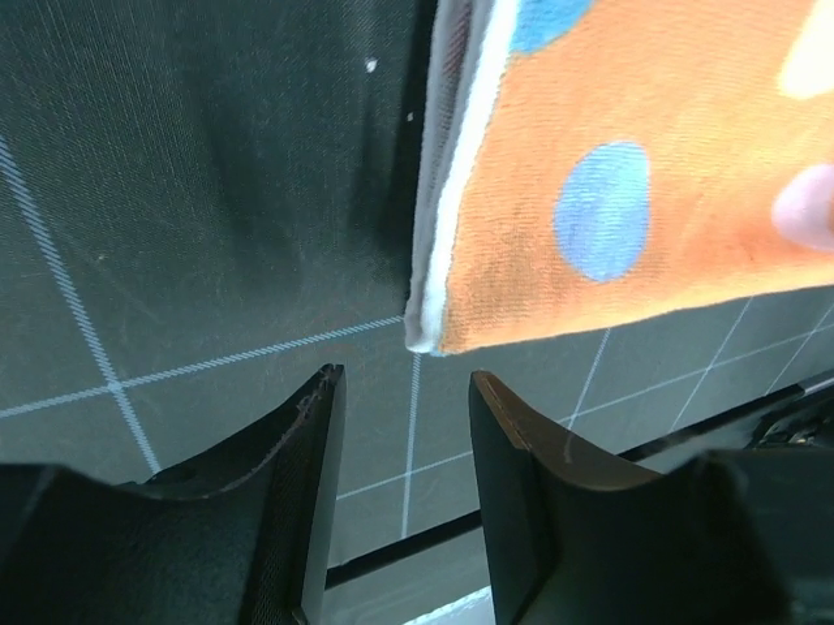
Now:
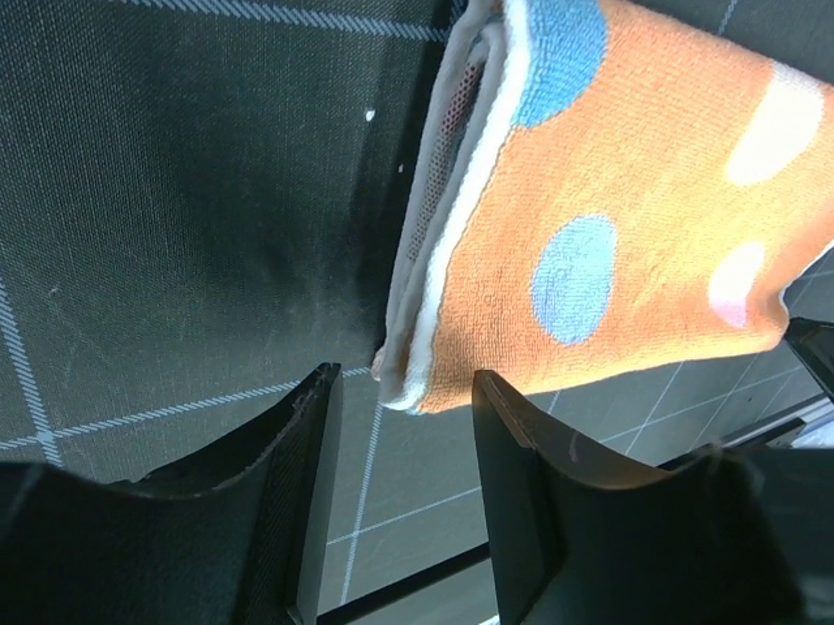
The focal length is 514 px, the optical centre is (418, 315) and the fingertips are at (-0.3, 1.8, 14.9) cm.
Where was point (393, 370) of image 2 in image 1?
[416, 315]
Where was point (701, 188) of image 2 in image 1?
[750, 105]
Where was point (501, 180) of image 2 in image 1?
[506, 113]
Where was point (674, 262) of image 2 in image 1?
[723, 190]
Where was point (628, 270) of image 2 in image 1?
[668, 200]
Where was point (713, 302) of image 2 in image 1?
[783, 230]
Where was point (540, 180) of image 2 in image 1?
[552, 109]
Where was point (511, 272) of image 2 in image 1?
[529, 208]
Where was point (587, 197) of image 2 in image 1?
[609, 123]
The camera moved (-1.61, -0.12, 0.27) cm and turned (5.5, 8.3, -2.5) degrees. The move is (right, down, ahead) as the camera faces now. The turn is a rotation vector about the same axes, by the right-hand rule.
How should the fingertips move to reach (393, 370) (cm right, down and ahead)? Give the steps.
Same point in image 1: (416, 315)
Lens distortion: small
Without the rotation = (416, 315) rotated by (-5.5, -8.3, 2.5) degrees = (340, 363)
Parallax in x = 340 - 393 = -53 px
Pixels from centre = 340 - 418 = -78 px
Depth = (focal length * move right - pixels from centre * move ahead) / parallax = (514 * (-1.61) - (-78) * 0.27) / (-53) = (-827.54 - (-21.06)) / (-53) = -806.48 / (-53) = 15.2 cm
Right of the camera = (x - centre x) * depth / focal length = (393 - 418) * 15.2 / 514 = -0.7 cm
Down from the camera = (y - centre y) * depth / focal length = (370 - 315) * 15.2 / 514 = 1.6 cm
From the fingertips = (right, down, depth) - fingertips = (-0.7, 1.6, 15.2) - (-0.3, 1.8, 14.9) = (-0.4, -0.2, 0.3) cm
Would the fingertips close on that exact spot? yes
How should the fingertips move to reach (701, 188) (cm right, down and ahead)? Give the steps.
Same point in image 1: (750, 105)
Lens distortion: small
Without the rotation = (750, 105) rotated by (-5.5, -8.3, 2.5) degrees = (651, 185)
Parallax in x = 651 - 701 = -50 px
Pixels from centre = 651 - 418 = 233 px
Depth = (focal length * move right - pixels from centre * move ahead) / parallax = (514 * (-1.61) - 233 * 0.27) / (-50) = (-827.54 - 62.91) / (-50) = -890.45 / (-50) = 17.8 cm
Right of the camera = (x - centre x) * depth / focal length = (701 - 418) * 17.8 / 514 = 9.8 cm
Down from the camera = (y - centre y) * depth / focal length = (188 - 315) * 17.8 / 514 = -4.4 cm
From the fingertips = (right, down, depth) - fingertips = (9.8, -4.4, 17.8) - (-0.3, 1.8, 14.9) = (10.1, -6.2, 2.9) cm
Would the fingertips close on that exact spot? no
